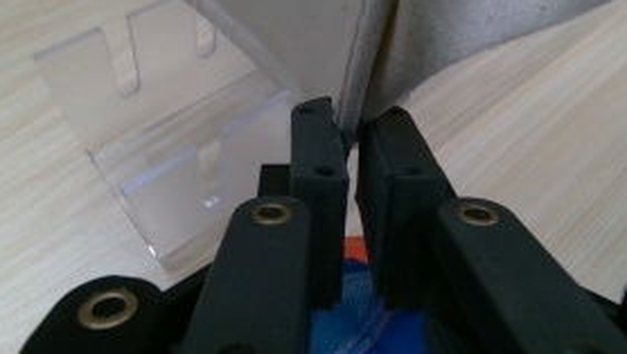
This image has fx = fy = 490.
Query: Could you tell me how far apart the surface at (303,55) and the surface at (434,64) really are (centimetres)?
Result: 5.8 cm
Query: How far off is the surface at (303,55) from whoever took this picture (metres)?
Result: 0.149 m
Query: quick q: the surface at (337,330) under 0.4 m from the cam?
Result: Yes
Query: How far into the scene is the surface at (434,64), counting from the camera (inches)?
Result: 4.0 in
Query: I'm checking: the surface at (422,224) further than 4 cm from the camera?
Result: Yes
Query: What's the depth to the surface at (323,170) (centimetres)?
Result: 8.8 cm
